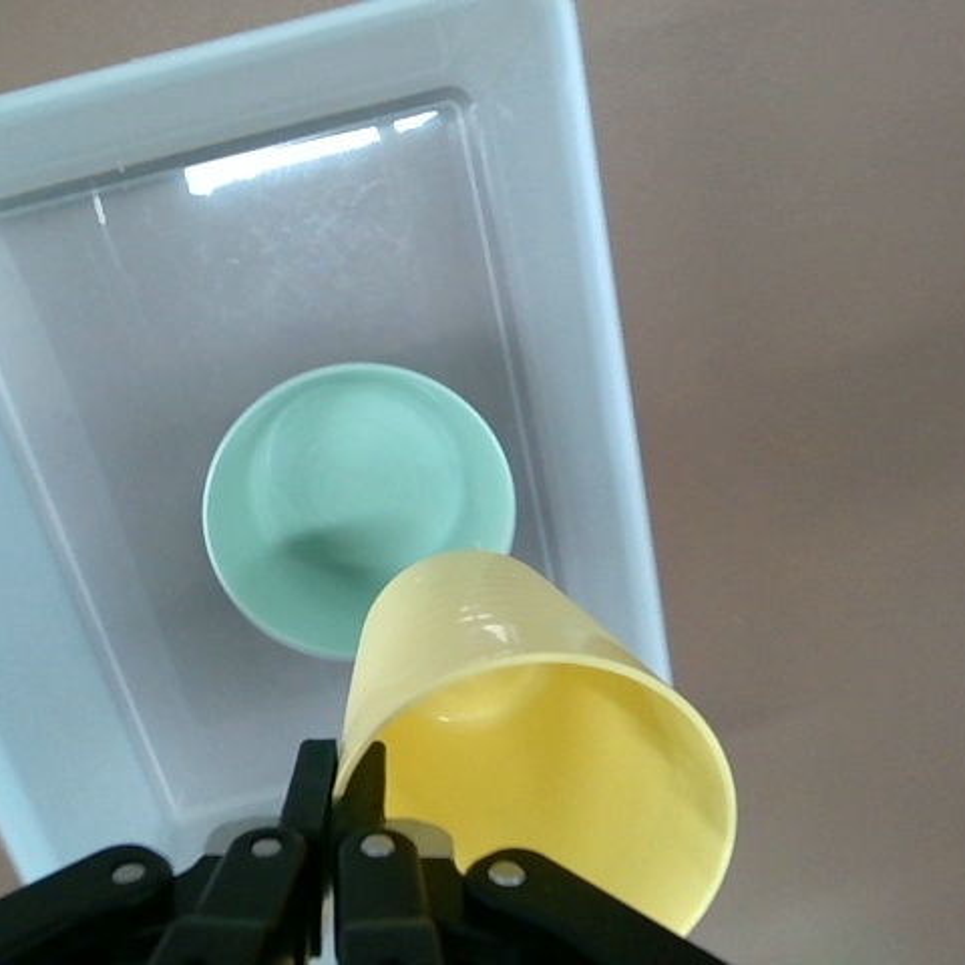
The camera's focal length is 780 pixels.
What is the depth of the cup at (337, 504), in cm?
32.8
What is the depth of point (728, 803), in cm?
15.0
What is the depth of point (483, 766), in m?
0.213
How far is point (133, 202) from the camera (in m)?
0.303
